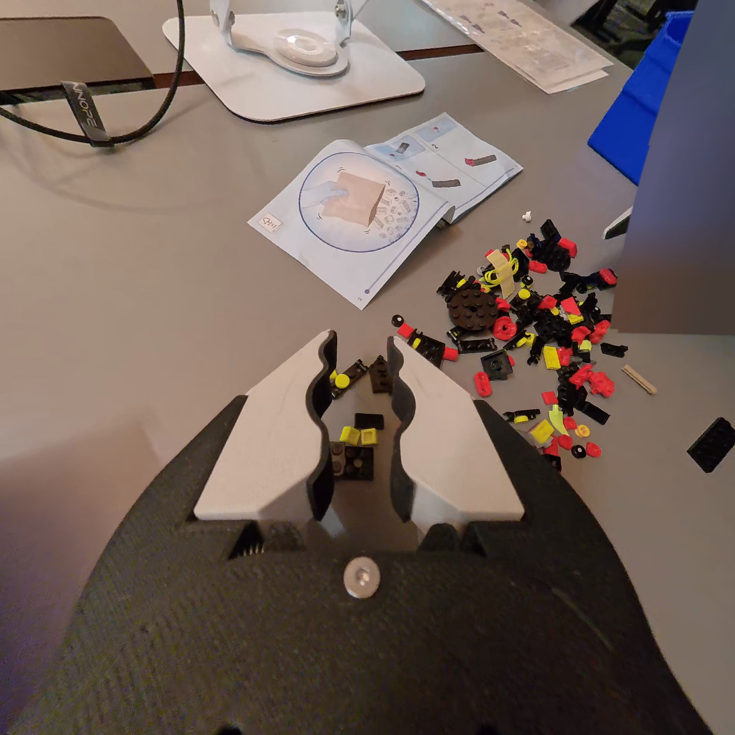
- How much more distant from the viewpoint is the point at (502, 105) than the point at (49, 427)?
- 22.0 cm
- Let me check the distance from the point at (353, 325) to the point at (218, 348).
- 7.9 cm
- Depth of the point at (127, 165) from the viewer?
- 21.2 cm
- Tell me the distance from the viewpoint to the point at (139, 492).
- 13.6 cm
- how far is the point at (127, 165) from the point at (502, 105) in real life
- 39.1 cm
- The point at (200, 403) is how far from the point at (139, 492)?
- 4.5 cm
